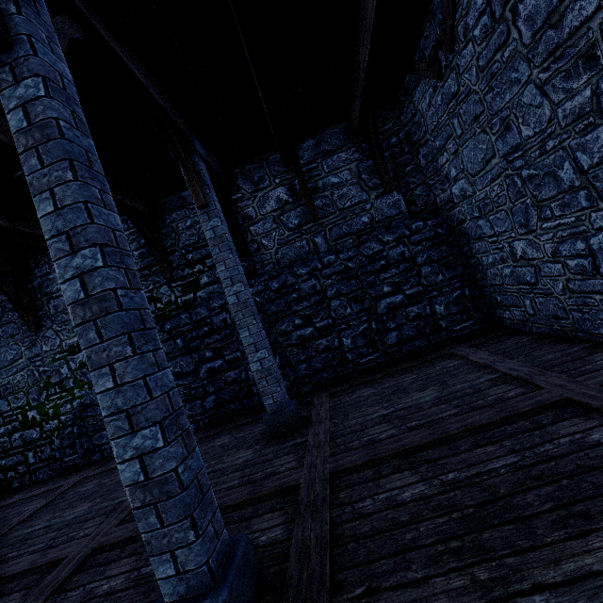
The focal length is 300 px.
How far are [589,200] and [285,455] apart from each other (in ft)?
16.7

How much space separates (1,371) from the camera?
8469 mm

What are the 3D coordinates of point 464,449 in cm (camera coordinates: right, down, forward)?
(161, 146, 296)

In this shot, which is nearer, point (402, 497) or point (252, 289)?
point (402, 497)

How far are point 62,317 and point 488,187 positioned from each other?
10644 mm

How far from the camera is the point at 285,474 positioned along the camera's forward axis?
3.68 m

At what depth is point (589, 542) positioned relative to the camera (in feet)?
5.68

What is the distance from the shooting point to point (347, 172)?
7.54m

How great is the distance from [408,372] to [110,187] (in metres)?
7.17

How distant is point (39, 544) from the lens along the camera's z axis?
4.35 meters

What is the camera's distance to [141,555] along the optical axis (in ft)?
10.4

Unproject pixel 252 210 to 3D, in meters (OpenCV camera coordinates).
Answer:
(-1.25, -2.34, 7.75)

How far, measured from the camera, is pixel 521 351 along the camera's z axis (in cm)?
491

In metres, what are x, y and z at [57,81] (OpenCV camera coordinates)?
(-1.74, -1.56, 2.14)

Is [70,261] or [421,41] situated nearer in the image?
[70,261]

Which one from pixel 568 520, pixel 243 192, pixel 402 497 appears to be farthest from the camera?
pixel 243 192

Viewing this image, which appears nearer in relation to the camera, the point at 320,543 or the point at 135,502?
the point at 135,502

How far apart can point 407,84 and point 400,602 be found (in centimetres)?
856

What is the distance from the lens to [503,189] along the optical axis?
16.5 feet

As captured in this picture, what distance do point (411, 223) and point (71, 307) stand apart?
698 centimetres

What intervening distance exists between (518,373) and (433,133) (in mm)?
5177

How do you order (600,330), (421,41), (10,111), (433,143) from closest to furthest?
1. (10,111)
2. (600,330)
3. (421,41)
4. (433,143)

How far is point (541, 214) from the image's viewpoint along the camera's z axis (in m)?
4.44
